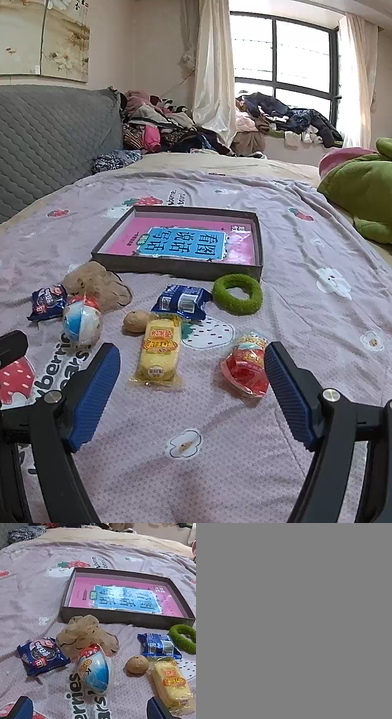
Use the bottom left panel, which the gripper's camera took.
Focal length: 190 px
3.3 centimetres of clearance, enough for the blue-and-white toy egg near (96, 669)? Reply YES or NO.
NO

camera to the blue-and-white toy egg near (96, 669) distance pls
approx. 0.227 metres

